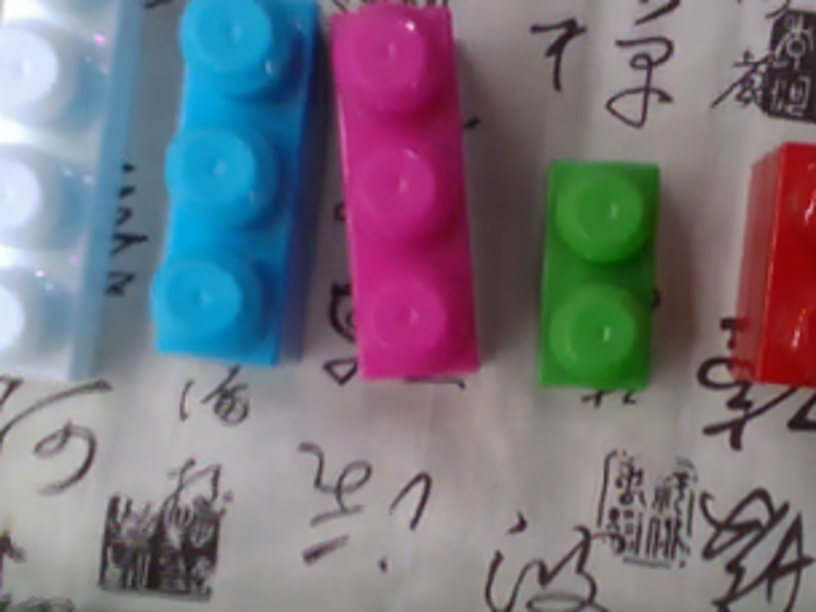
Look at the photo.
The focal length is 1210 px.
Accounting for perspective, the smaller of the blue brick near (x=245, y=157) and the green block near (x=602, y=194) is the green block.
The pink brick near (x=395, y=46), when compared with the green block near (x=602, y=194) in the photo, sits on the left.
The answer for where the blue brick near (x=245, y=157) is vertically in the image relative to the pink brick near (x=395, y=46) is down.
